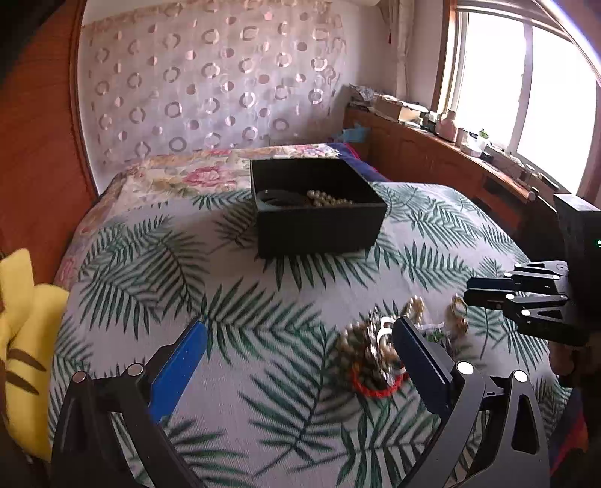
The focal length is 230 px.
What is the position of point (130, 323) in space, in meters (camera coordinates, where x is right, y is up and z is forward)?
(-0.148, -0.059, 0.155)

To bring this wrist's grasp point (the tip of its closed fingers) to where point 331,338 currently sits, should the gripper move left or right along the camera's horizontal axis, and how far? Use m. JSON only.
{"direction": "right", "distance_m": 0.024}

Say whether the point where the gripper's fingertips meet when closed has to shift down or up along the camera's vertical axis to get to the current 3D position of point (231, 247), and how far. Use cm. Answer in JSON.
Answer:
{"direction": "up", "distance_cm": 4.3}

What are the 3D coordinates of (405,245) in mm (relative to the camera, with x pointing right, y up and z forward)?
(126, 12, 259)

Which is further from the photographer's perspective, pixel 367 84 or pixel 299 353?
pixel 367 84

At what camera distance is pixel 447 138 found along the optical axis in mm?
1273

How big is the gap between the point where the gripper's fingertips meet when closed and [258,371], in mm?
56

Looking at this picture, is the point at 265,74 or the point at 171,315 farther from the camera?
the point at 265,74

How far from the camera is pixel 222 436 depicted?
10.7 centimetres

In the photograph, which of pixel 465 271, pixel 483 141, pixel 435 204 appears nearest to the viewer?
pixel 465 271

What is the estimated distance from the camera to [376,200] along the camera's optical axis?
22.8 centimetres

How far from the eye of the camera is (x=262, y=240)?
8.12 inches

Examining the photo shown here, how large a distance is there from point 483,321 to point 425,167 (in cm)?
148.7

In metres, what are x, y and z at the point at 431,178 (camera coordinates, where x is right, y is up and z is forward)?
(0.877, 0.513, 1.309)

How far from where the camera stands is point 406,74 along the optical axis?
4.828 feet

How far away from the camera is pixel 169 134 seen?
60.14 inches

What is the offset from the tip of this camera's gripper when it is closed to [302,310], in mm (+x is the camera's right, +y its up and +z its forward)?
(2, -10, 56)

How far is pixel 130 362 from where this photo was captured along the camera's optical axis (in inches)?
5.14

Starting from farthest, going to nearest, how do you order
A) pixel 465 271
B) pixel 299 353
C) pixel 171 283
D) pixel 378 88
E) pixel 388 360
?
1. pixel 378 88
2. pixel 465 271
3. pixel 171 283
4. pixel 299 353
5. pixel 388 360

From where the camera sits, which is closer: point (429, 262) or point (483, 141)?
point (429, 262)

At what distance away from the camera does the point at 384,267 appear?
9.05 inches

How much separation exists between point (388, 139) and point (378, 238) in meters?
1.694

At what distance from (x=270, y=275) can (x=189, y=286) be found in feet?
0.250

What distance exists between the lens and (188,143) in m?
1.661

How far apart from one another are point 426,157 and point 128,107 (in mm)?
2327

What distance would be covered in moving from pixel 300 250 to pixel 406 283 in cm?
11.2

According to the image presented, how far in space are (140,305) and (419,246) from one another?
0.310m
